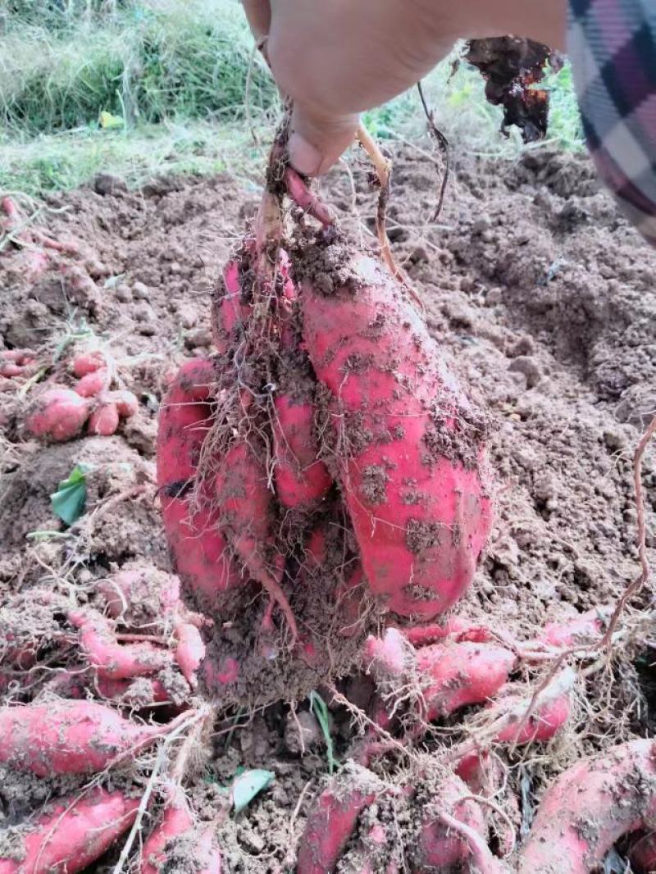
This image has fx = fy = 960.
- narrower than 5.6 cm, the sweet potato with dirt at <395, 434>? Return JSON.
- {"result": false}
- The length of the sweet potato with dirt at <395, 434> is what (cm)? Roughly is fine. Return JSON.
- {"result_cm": 21}
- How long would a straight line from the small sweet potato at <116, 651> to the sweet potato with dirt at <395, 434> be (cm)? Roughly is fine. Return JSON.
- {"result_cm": 28}
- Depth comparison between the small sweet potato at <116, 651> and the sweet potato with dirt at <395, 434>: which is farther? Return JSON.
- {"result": "small sweet potato"}
